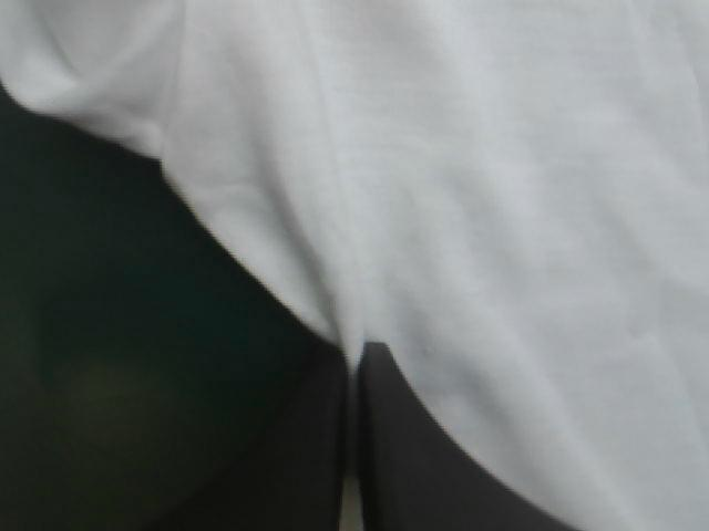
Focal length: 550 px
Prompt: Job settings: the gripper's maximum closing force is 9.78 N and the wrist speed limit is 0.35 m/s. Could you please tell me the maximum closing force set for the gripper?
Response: The gripper's maximum closing force is set to 9.78 N.

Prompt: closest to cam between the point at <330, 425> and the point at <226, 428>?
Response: point at <330, 425>

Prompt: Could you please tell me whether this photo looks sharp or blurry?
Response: The photo looks blurry, with soft edges and little fine detail.

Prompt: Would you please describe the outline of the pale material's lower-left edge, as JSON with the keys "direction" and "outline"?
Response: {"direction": "diagonal, from upper left to lower right", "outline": "uneven"}

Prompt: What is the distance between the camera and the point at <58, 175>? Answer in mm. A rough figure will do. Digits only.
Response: 108

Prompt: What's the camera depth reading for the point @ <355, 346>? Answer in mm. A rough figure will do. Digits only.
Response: 114

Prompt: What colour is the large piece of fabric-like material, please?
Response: It is white, with a slightly greyish tint.

